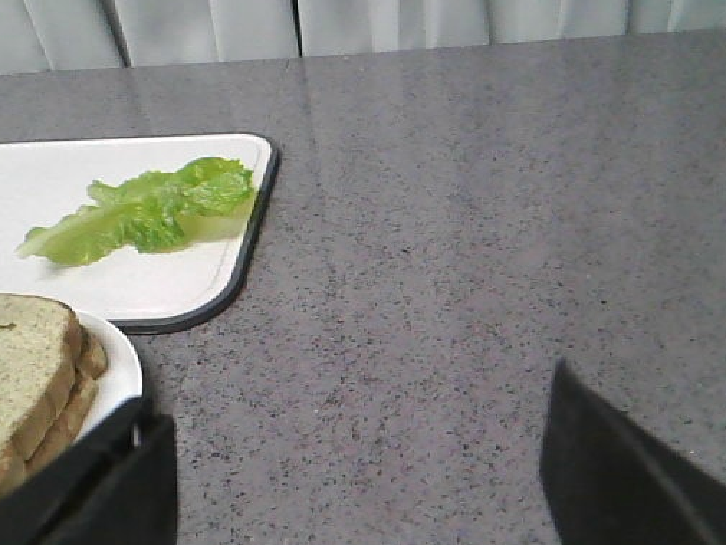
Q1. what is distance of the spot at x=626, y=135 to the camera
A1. 56.7 cm from the camera.

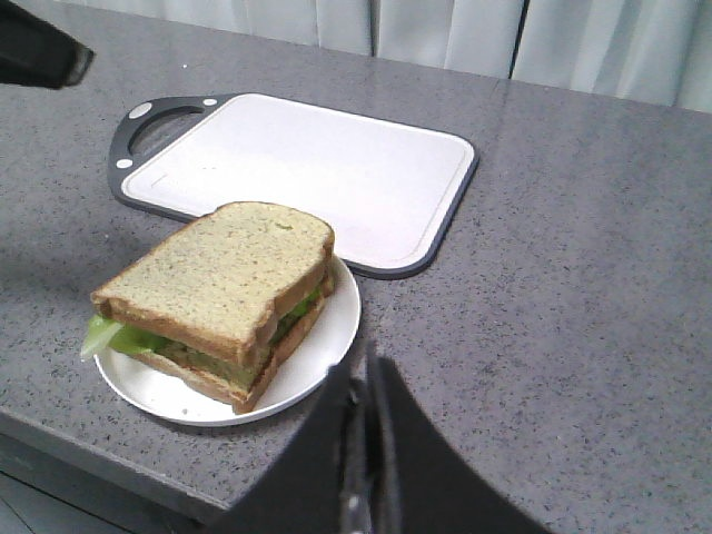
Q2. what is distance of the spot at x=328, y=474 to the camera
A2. 7.3 cm from the camera.

